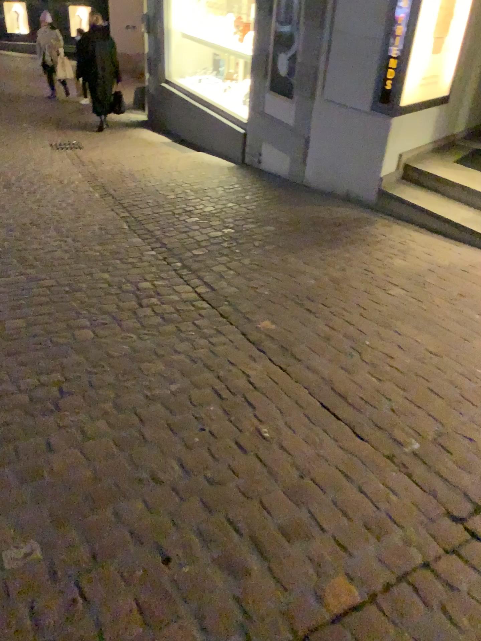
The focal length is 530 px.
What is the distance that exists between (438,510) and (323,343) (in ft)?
3.32

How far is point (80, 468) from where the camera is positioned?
67.8 inches

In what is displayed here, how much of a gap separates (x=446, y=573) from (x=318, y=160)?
3.75 meters

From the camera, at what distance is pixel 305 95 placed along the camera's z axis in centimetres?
460

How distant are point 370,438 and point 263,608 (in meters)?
0.80

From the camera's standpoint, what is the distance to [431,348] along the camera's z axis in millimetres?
2490

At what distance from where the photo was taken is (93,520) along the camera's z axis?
1538 mm

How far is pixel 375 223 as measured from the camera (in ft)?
13.0

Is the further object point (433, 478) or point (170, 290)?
point (170, 290)

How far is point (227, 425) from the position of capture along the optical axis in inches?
77.4

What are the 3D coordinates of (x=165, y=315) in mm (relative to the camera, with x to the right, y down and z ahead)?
(-382, 10, 2729)

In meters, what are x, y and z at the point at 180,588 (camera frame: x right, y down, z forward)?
(-0.15, 0.71, 1.37)

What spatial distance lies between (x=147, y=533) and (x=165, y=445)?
0.37 m

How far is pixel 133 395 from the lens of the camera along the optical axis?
209 cm

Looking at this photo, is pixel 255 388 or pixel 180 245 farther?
pixel 180 245

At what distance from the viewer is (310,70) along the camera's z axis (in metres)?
4.48

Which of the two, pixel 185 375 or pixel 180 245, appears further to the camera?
pixel 180 245

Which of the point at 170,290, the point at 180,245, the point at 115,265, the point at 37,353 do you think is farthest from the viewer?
the point at 180,245

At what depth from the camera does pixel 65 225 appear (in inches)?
154

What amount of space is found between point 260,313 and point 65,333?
3.23 ft

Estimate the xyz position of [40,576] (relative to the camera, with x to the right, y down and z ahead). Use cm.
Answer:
(-52, 68, 137)

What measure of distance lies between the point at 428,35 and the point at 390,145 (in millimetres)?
792

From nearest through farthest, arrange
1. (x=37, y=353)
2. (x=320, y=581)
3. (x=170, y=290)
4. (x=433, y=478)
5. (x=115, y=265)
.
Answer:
(x=320, y=581)
(x=433, y=478)
(x=37, y=353)
(x=170, y=290)
(x=115, y=265)
